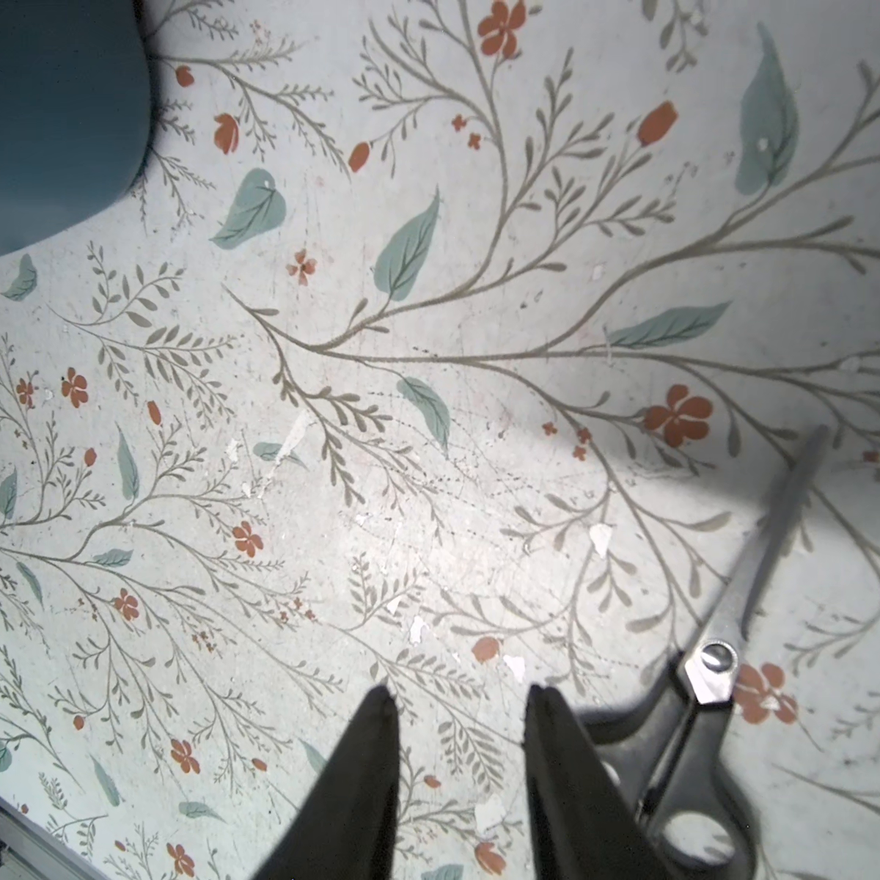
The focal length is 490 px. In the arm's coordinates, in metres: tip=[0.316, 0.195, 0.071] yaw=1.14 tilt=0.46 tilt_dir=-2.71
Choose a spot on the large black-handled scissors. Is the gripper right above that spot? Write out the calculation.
Large black-handled scissors: at (628, 774)
Spot straight below the gripper: (542, 571)
Gap right in the picture ≈ 0.030 m
Gap up in the picture ≈ -0.052 m
Picture right, in the arm's axes = (cos(yaw), sin(yaw)) = (cos(1.14), sin(1.14)) = (0.418, 0.909)
Picture up, in the arm's axes = (-sin(yaw), cos(yaw)) = (-0.909, 0.418)
Move = gap right × picture right + gap up × picture up = 0.030 × (0.418, 0.909) + (-0.052) × (-0.909, 0.418) = (0.060, 0.006) m
Goal = tip + move = (0.316, 0.195) + (0.060, 0.006) = (0.376, 0.201) m
Distance to move = √(0.060² + 0.006²) = 0.060 m
Lined up (within 0.02 m)? 0.060 ≥ 0.02, so no
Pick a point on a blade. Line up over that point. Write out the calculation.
Blade: at (706, 670)
Spot straight below the gripper: (542, 571)
Gap right in the picture ≈ 0.047 m
Gap up in the picture ≈ -0.017 m
Picture right, in the arm's axes = (cos(yaw), sin(yaw)) = (cos(1.14), sin(1.14)) = (0.418, 0.909)
Picture up, in the arm's axes = (-sin(yaw), cos(yaw)) = (-0.909, 0.418)
Move = gap right × picture right + gap up × picture up = 0.047 × (0.418, 0.909) + (-0.017) × (-0.909, 0.418) = (0.035, 0.036) m
Goal = tip + move = (0.316, 0.195) + (0.035, 0.036) = (0.351, 0.231) m
Distance to move = √(0.035² + 0.036²) = 0.050 m
Lined up before moving (within 0.02 m)? 0.050 ≥ 0.02, so no
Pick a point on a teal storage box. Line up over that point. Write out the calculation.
Teal storage box: at (22, 136)
Spot straight below the gripper: (542, 571)
Gap right in the picture ≈ -0.141 m
Gap up in the picture ≈ 0.118 m
Picture right, in the arm's axes = (cos(yaw), sin(yaw)) = (cos(1.14), sin(1.14)) = (0.418, 0.909)
Picture up, in the arm's axes = (-sin(yaw), cos(yaw)) = (-0.909, 0.418)
Move = gap right × picture right + gap up × picture up = -0.141 × (0.418, 0.909) + 0.118 × (-0.909, 0.418) = (-0.166, -0.079) m
Goal = tip + move = (0.316, 0.195) + (-0.166, -0.079) = (0.150, 0.116) m
Distance to move = √((-0.166)² + (-0.079)²) = 0.184 m
Lined up before moving (within 0.02 m)? 0.184 ≥ 0.02, so no
